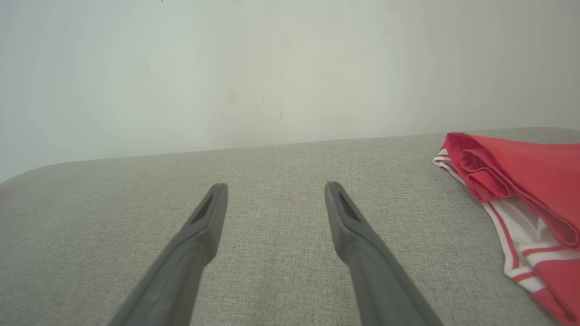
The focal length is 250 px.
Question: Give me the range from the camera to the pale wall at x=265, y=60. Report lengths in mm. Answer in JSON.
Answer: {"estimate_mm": 479}

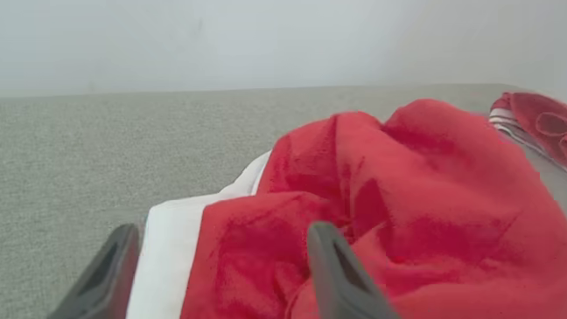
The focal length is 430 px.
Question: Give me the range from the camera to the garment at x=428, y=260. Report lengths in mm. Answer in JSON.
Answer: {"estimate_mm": 158}

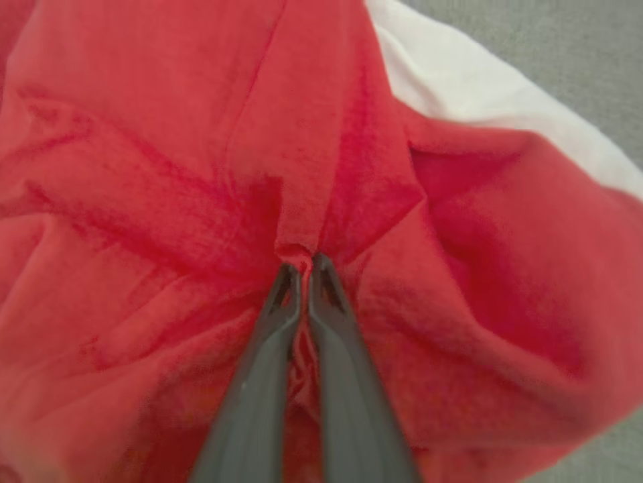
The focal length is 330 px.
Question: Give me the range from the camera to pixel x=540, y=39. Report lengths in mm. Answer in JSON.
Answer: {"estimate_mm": 125}

